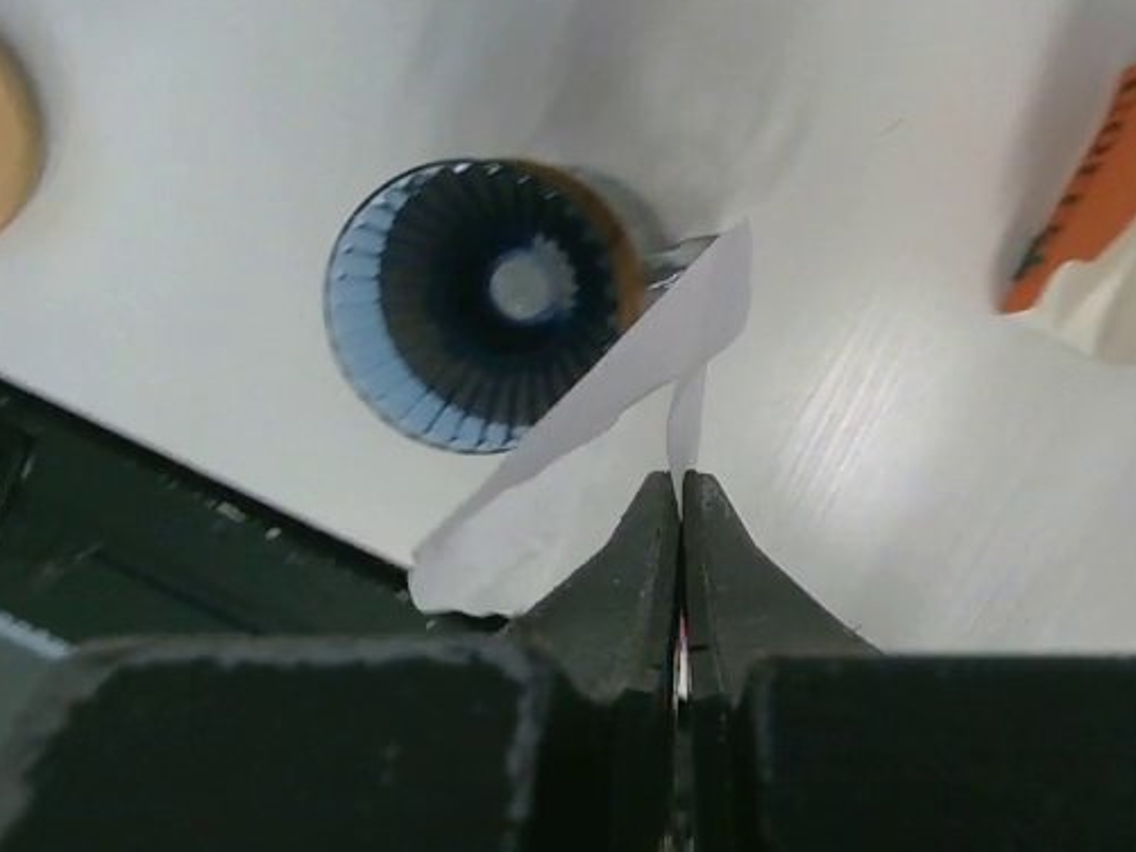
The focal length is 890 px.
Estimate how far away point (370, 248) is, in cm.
29.0
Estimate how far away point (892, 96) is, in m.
0.412
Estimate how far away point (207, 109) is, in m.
0.425
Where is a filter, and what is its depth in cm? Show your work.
Position in the image: (486, 279)
Edge pixels: (363, 399), (579, 183)
Span in the image = √((579 - 363)² + (399 - 183)²) = 305 px
Actual span ≈ 10.9 cm
Distance from the camera = focal length × actual span / span in the image = 890 × 10.9 / 305 = 31.8 cm
